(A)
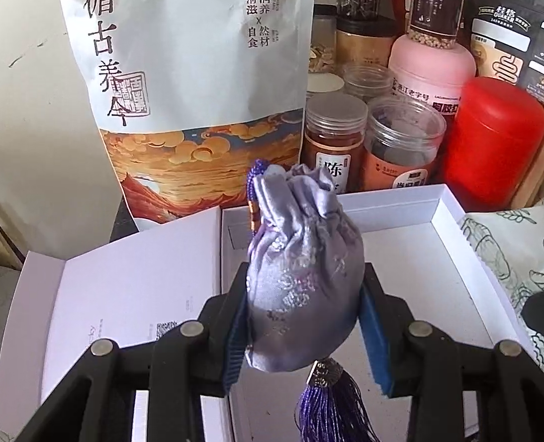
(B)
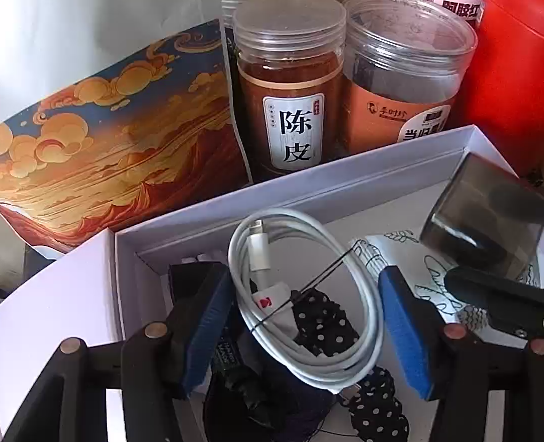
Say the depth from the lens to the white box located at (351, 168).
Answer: The distance from the camera to the white box located at (351, 168) is 16.1cm.
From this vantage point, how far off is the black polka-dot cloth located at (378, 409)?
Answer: In camera coordinates, the black polka-dot cloth located at (378, 409) has a depth of 12.3cm.
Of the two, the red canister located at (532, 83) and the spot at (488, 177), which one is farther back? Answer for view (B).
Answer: Of the red canister located at (532, 83) and the spot at (488, 177), the one sitting further away is the red canister located at (532, 83).
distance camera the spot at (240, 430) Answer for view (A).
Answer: From the look of it, the spot at (240, 430) is 16.4cm from the camera.
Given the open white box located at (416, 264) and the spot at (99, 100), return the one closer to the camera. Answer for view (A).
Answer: Comparing the open white box located at (416, 264) and the spot at (99, 100), the smaller distance from the camera belongs to the spot at (99, 100).
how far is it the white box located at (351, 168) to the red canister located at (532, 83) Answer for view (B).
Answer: Measured point to point, the white box located at (351, 168) and the red canister located at (532, 83) are 13.7cm apart.
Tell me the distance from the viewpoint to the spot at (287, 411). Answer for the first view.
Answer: The spot at (287, 411) has a depth from the camera of 20.5cm.
